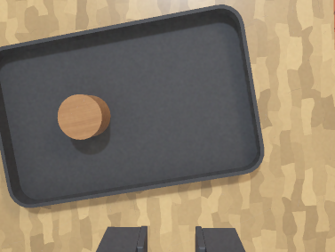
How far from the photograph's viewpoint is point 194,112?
0.888ft

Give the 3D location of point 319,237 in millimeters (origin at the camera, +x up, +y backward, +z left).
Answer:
(-90, -272, -123)

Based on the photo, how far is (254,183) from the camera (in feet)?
0.897

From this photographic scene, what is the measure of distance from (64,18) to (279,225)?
24.2 centimetres

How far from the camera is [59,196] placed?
0.284 meters

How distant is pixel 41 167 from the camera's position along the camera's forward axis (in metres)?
0.284

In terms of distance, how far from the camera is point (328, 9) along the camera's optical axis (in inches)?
10.26

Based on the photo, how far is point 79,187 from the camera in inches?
11.10

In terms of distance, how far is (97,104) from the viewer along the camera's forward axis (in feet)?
0.821

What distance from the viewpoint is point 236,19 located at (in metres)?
0.254

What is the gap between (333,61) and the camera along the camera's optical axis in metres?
0.263

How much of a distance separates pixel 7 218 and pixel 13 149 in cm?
6.0

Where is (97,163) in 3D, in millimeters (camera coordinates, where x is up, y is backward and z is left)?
(-31, -280, 58)

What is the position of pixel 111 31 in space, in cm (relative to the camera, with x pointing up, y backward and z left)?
(7.4, -26.5, 4.4)
